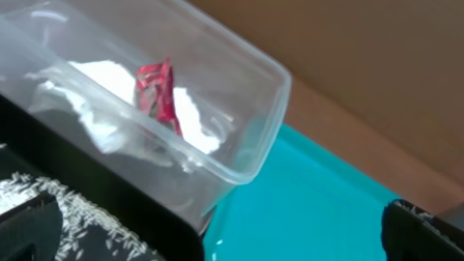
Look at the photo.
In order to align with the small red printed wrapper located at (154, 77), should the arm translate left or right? Left
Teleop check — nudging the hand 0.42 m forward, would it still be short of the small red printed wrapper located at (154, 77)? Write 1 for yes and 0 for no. 0
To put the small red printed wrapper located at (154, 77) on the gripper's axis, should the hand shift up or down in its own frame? Down
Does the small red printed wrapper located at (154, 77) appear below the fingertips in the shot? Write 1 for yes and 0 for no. 0
